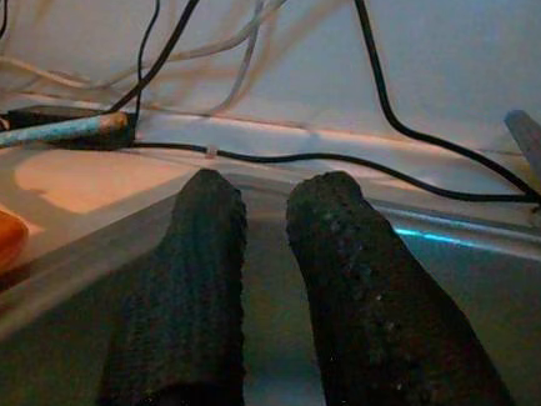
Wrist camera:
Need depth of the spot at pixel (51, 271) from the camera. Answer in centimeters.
26.1 centimeters
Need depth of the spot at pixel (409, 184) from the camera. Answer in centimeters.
42.3 centimeters
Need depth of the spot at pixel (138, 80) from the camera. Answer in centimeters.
49.2 centimeters
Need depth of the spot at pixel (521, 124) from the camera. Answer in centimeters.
31.5 centimeters
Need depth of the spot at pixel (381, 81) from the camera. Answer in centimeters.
36.2 centimeters
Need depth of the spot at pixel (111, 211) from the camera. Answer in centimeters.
34.8 centimeters
